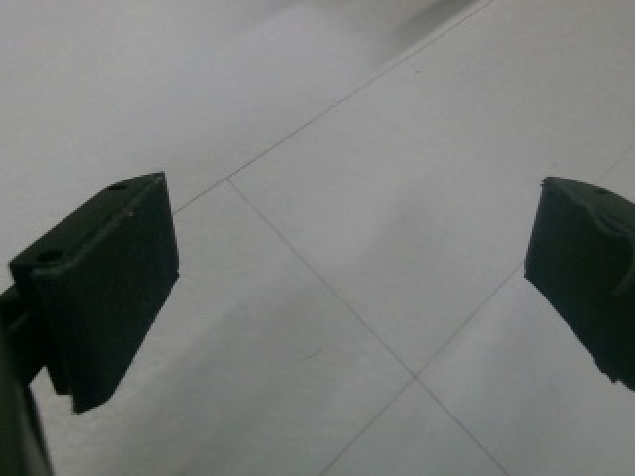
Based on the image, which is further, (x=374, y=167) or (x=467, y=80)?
(x=467, y=80)

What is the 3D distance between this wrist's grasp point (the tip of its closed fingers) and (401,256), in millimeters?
44

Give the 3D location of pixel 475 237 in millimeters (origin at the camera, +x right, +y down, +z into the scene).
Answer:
(55, 0, 149)

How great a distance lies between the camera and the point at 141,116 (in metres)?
0.165

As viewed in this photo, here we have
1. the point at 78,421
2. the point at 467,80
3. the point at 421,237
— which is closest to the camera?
the point at 78,421

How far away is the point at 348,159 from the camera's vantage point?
0.161 meters

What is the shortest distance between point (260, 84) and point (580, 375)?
0.506ft

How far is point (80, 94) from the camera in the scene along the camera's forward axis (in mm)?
169

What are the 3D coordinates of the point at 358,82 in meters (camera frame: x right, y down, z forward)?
(0.017, -0.065, 0.178)

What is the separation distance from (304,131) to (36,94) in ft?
0.345

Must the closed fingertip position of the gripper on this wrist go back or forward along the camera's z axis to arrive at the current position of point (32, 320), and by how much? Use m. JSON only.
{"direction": "back", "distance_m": 0.040}

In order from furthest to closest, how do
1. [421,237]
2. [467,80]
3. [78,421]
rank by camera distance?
[467,80] > [421,237] > [78,421]

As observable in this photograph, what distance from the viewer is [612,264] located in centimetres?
6.9

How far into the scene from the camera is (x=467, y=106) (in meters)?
0.175

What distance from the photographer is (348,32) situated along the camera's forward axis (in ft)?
0.626

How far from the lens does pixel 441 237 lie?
148mm

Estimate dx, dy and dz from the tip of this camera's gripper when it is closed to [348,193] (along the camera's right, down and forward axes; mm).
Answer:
(5, -11, 47)

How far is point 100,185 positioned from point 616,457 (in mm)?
183

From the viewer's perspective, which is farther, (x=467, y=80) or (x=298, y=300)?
(x=467, y=80)

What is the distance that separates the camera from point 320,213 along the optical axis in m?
0.150

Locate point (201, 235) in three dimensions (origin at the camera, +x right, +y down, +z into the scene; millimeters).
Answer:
(-39, -1, 144)

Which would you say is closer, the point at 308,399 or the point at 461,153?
the point at 308,399

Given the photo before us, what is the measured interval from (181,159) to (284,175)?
38 millimetres

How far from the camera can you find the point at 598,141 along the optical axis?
17.0 cm

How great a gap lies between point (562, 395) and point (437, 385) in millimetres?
38

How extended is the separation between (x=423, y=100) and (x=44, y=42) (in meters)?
0.159

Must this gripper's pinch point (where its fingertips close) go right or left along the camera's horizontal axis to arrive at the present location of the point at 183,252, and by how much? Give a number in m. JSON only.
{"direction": "left", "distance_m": 0.050}
